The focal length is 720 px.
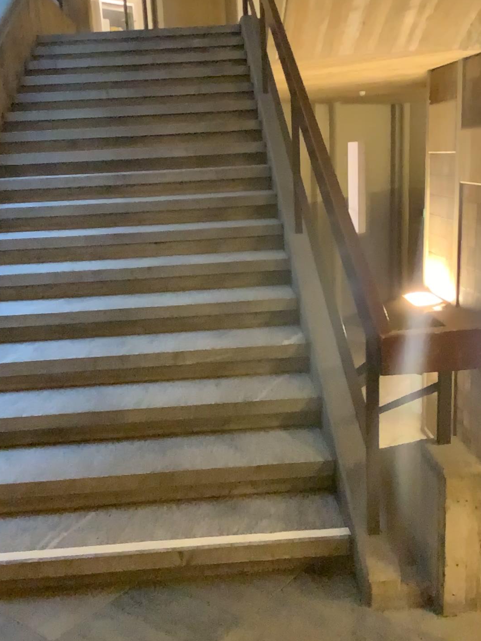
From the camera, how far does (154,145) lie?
16.3ft

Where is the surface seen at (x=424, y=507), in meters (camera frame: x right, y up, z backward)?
(0.66, -0.67, -2.56)

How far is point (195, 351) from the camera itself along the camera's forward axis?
11.4 feet

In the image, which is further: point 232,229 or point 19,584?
point 232,229

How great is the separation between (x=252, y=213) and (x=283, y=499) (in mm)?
2173

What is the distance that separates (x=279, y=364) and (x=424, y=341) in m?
1.36

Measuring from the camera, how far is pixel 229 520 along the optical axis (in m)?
2.68

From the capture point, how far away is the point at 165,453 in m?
2.99

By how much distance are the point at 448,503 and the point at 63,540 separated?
53.5 inches

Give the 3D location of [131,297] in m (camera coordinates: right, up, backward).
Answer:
(-0.57, 0.12, -3.76)

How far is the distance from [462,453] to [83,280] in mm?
2297

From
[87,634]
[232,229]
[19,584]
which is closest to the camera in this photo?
[87,634]

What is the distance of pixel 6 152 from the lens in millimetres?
4939

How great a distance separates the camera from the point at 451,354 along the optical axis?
2126mm

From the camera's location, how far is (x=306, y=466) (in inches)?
113

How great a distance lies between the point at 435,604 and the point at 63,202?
320 centimetres

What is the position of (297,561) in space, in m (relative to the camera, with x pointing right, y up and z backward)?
(0.20, -0.86, -2.56)

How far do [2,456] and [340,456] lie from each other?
1.42m

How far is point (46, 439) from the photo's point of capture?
3059 mm

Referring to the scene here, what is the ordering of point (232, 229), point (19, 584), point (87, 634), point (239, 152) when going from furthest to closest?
1. point (239, 152)
2. point (232, 229)
3. point (19, 584)
4. point (87, 634)

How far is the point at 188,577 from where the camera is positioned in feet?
8.34
